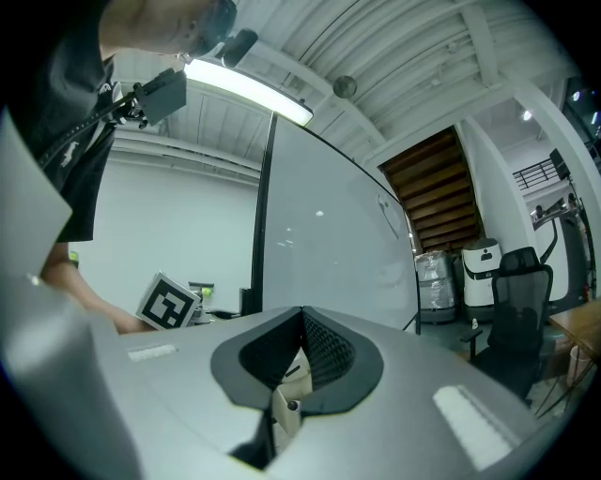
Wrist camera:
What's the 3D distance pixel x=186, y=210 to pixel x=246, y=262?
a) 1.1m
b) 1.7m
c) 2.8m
a)
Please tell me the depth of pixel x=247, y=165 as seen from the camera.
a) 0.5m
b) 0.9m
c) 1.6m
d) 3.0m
c)
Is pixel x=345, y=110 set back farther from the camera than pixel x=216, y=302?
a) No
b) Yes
a)
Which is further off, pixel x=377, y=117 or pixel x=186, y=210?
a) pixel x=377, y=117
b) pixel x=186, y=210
b)
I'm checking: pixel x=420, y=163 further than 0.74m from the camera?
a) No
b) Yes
b)
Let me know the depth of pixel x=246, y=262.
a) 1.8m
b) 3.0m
a)
